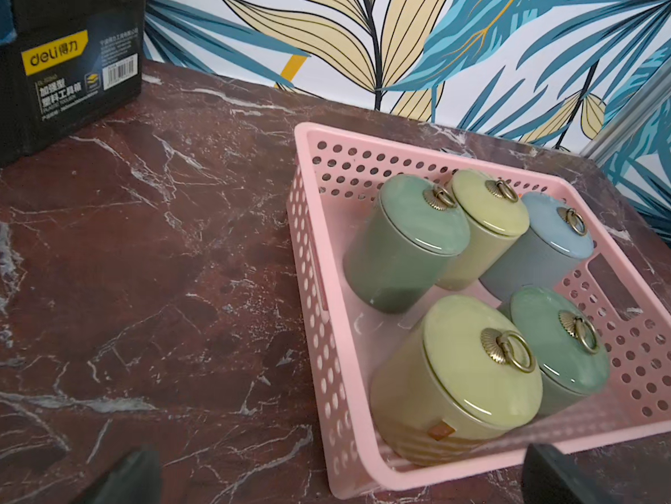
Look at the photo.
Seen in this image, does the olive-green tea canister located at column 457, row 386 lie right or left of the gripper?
Right
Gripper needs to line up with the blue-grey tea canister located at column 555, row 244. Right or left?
Right
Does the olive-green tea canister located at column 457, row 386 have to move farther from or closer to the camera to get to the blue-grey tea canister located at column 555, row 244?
Farther
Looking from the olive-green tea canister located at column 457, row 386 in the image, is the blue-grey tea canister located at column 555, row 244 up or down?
Up
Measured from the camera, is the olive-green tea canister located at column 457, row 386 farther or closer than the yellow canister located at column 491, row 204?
Closer
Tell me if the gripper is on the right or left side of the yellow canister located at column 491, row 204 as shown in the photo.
Left
